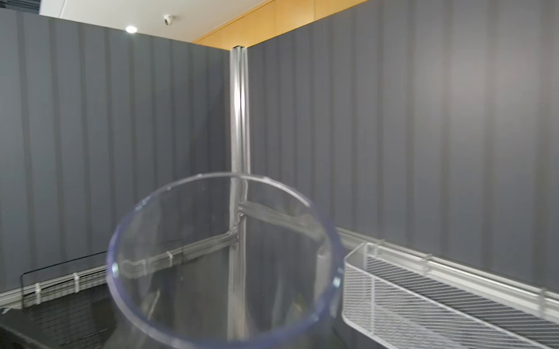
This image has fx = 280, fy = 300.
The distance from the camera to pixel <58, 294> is 57cm.
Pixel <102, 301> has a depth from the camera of 64cm.
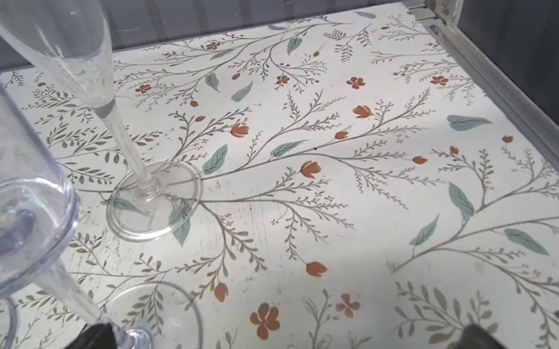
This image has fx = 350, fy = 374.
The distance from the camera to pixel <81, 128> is 32cm.
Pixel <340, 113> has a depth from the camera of 30cm.
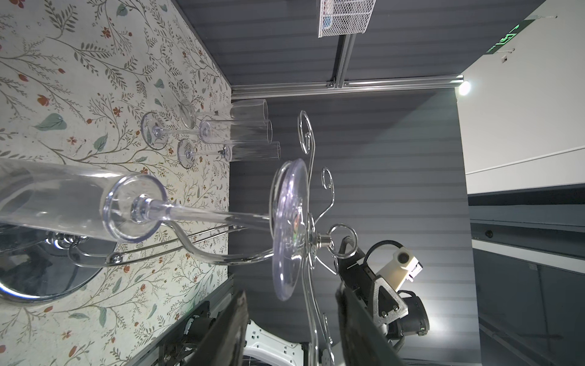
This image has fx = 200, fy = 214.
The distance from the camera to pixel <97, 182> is 14cm.
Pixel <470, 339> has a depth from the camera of 75cm.
